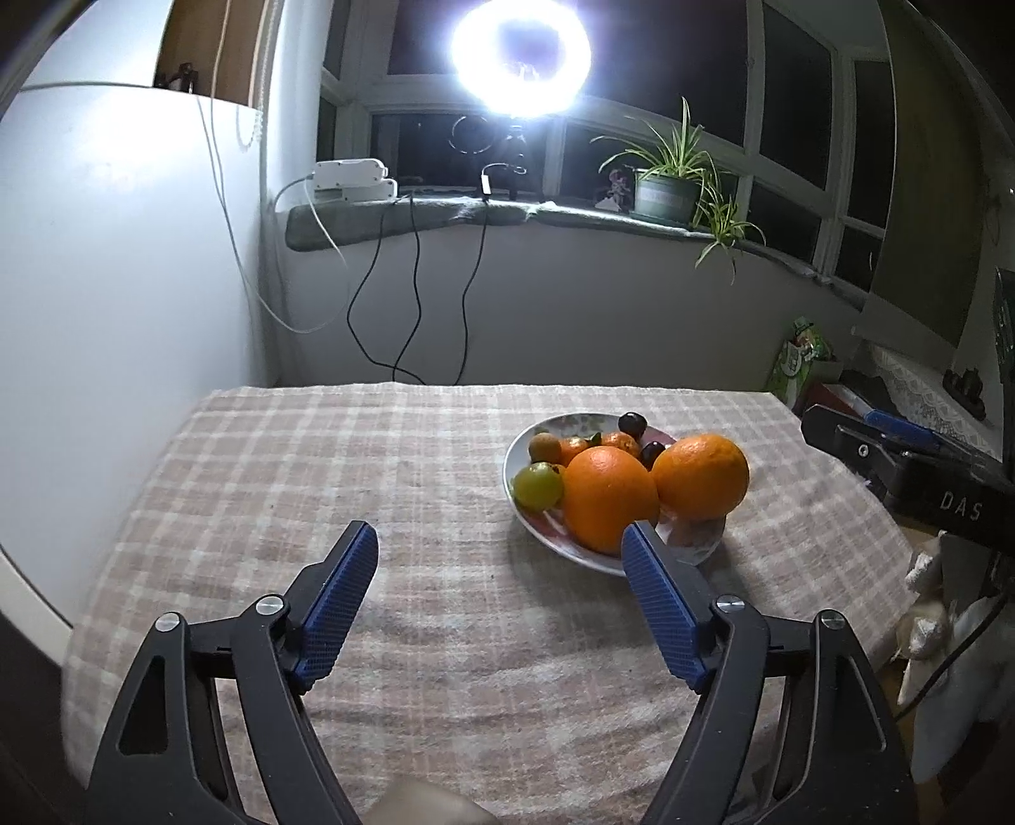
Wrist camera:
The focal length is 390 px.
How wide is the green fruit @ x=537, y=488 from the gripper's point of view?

About 3.5 cm across.

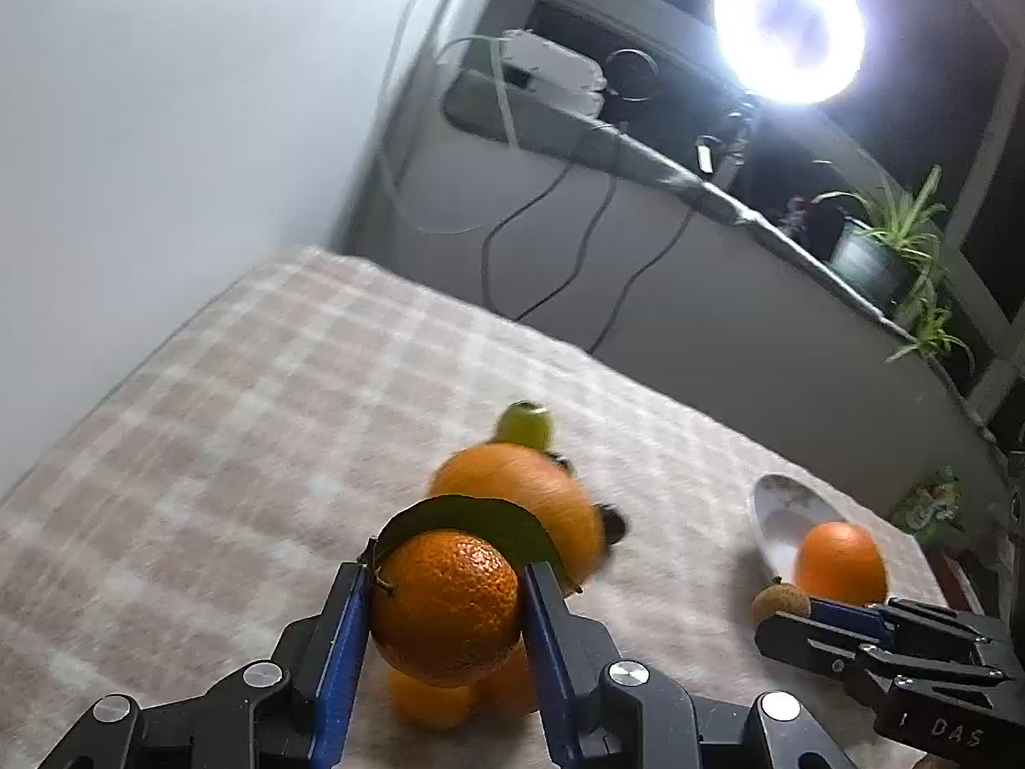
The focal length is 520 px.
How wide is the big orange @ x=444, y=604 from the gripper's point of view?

About 3.2 cm across.

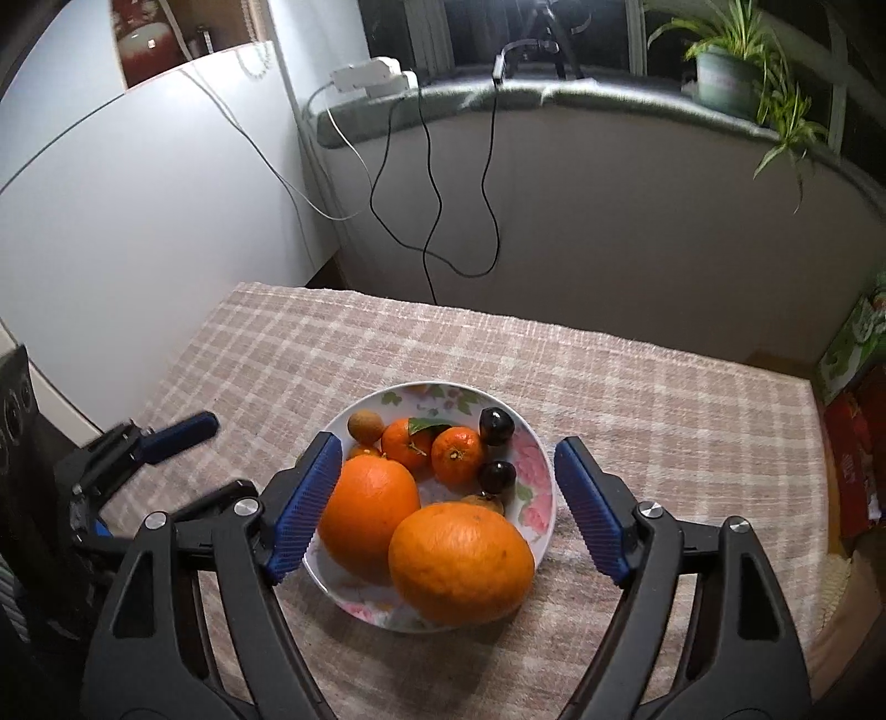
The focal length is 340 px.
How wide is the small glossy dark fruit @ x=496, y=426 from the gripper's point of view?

About 2.3 cm across.

